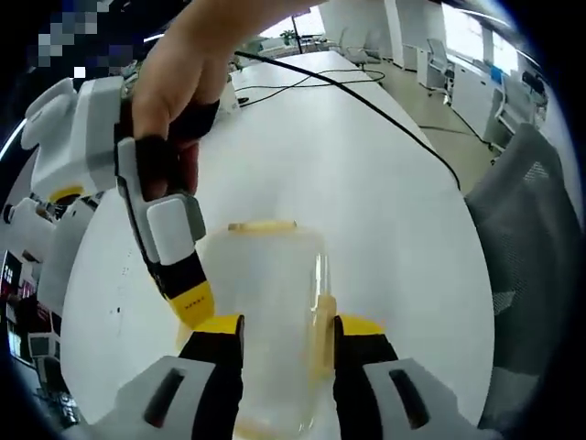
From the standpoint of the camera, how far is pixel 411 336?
140mm

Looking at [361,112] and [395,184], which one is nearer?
[395,184]

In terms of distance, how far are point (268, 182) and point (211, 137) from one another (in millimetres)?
301

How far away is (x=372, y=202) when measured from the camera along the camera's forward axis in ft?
0.76

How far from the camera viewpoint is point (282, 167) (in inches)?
12.12

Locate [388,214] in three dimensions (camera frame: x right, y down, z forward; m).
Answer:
(0.123, -0.016, 0.218)

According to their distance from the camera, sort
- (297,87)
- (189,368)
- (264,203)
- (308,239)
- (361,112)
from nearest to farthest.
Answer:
(189,368) < (308,239) < (264,203) < (361,112) < (297,87)

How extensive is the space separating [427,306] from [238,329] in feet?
0.60

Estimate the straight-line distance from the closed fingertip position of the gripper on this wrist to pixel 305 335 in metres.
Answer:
0.07

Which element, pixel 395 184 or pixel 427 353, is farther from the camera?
pixel 395 184

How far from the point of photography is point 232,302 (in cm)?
20.5

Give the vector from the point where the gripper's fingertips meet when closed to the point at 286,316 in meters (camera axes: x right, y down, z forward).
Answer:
(-0.001, 0.041, 0.060)

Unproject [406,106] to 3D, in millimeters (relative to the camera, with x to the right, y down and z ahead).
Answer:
(1451, -1485, 1719)

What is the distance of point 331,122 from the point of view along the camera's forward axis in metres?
0.36

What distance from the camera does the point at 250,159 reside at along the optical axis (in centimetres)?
34.4

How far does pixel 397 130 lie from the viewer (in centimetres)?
30.5

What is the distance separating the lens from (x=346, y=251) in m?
0.21

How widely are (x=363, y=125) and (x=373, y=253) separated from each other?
0.28 m

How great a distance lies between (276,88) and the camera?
22.78 inches

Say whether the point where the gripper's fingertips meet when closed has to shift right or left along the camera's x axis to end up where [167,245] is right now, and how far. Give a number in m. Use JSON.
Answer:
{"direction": "left", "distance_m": 0.055}

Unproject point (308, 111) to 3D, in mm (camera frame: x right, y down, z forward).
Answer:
(45, -281, 410)

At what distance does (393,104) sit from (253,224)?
1.478ft

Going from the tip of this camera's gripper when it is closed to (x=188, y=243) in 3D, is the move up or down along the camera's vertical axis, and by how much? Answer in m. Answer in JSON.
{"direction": "up", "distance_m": 0.042}

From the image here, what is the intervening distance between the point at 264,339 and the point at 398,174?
0.28 m

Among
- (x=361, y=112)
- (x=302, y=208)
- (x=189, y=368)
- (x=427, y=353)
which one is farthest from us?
(x=361, y=112)

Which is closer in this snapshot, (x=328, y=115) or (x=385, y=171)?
(x=385, y=171)

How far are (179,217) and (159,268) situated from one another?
3.0 centimetres
